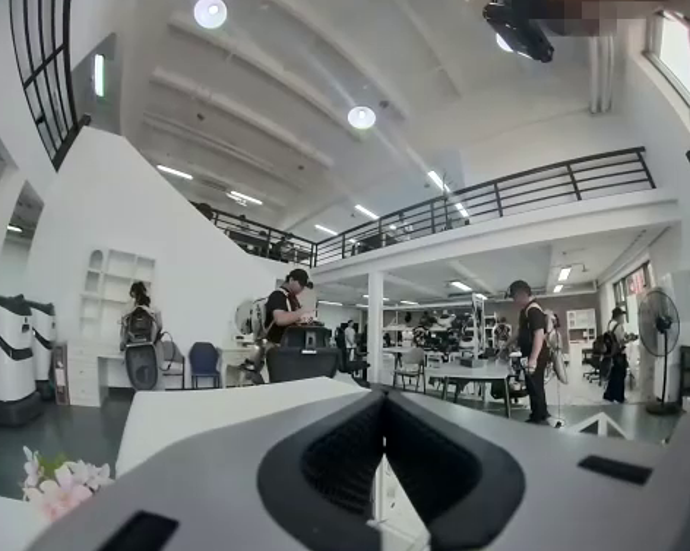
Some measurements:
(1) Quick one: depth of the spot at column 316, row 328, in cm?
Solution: 146.5 centimeters.
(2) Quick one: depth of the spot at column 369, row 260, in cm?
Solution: 468.1 centimeters.
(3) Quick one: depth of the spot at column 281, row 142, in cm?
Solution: 536.7 centimeters.
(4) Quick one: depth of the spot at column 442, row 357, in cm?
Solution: 321.4 centimeters.
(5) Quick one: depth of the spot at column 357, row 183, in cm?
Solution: 636.5 centimeters.
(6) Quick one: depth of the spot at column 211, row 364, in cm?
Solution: 304.5 centimeters.
